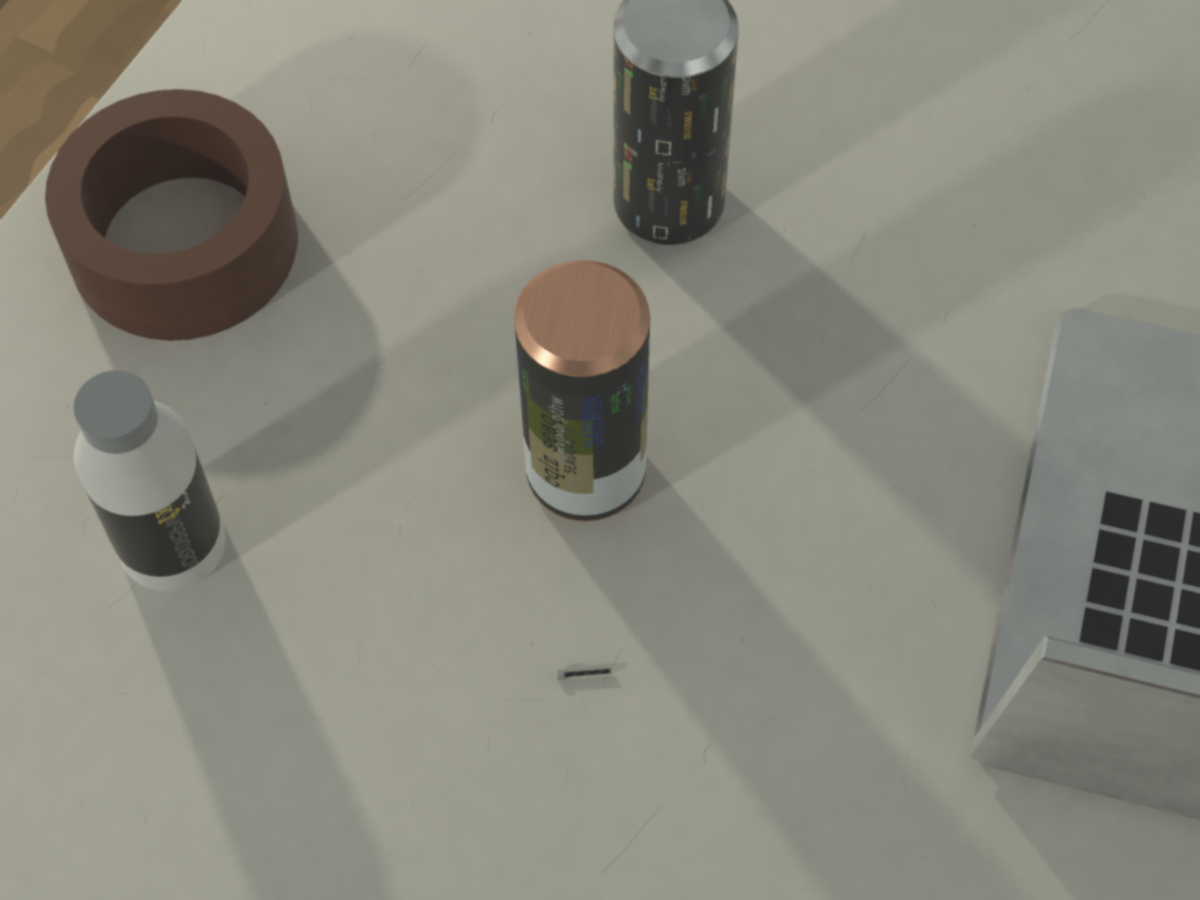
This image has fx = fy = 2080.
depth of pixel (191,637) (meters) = 0.888
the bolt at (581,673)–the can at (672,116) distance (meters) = 0.241
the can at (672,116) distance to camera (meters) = 0.890
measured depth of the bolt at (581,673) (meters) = 0.875
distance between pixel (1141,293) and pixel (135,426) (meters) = 0.467
